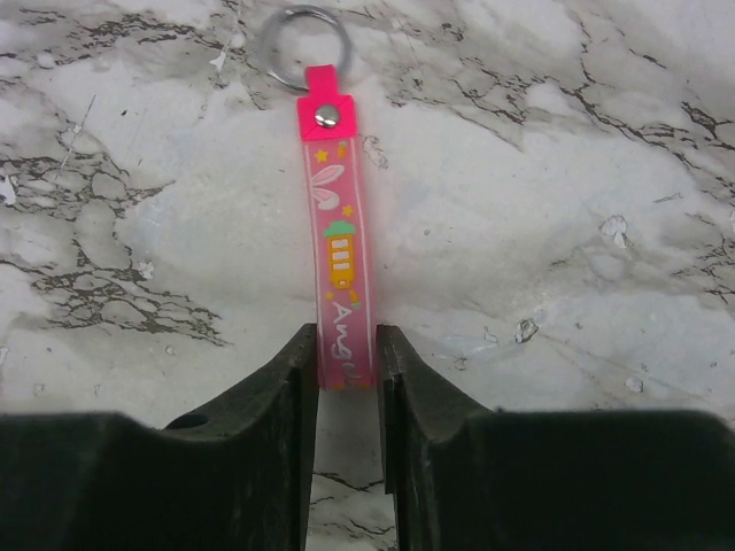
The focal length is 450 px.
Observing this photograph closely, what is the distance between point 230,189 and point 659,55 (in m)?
0.15

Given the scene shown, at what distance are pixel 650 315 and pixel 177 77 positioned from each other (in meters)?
0.18

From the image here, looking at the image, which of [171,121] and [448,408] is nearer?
[448,408]

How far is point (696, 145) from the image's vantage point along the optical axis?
151 mm

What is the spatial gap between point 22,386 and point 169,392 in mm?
52

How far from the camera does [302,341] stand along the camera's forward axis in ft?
0.41

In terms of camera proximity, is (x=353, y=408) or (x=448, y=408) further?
(x=353, y=408)

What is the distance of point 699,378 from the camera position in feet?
0.50

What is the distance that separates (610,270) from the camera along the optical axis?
152mm

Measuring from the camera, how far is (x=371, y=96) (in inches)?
5.99

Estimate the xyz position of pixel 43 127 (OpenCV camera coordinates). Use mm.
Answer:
(-112, -52, 154)

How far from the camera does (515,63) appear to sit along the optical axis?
0.15 m

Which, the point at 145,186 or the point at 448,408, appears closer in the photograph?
the point at 448,408

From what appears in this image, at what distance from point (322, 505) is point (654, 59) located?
18.9cm

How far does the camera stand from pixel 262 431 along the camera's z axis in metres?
0.07

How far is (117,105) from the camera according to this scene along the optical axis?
0.15 m

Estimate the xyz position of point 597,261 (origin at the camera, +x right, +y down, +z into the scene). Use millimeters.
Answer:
(77, -6, 152)

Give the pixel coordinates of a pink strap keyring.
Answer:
(335, 264)
